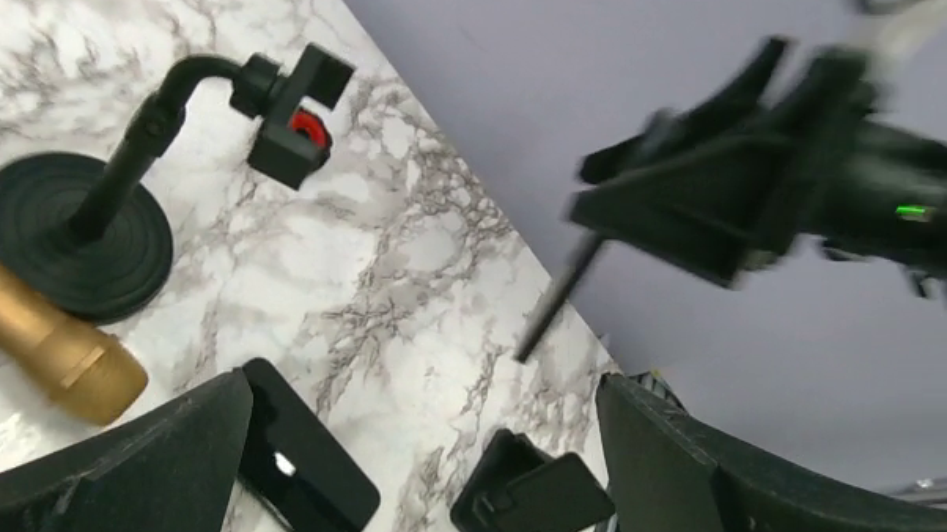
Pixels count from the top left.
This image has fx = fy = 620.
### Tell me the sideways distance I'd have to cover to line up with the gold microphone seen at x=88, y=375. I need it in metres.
Left by 0.184 metres

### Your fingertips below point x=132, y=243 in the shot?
Yes

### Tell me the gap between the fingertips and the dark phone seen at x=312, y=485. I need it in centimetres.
31.3 centimetres

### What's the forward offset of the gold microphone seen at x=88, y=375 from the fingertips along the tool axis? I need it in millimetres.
100 millimetres

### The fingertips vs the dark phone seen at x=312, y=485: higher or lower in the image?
Higher

